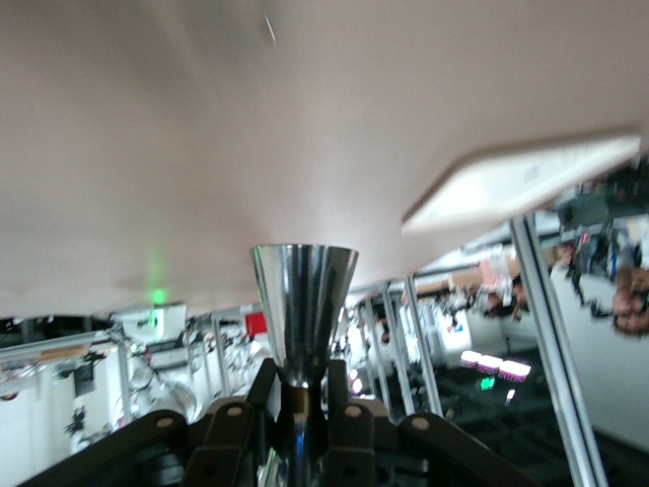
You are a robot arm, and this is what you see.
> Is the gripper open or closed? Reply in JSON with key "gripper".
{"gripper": "closed"}
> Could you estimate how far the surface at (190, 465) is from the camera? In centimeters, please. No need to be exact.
9
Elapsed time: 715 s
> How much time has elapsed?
715 s
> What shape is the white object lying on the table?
Rectangular, with rounded corners
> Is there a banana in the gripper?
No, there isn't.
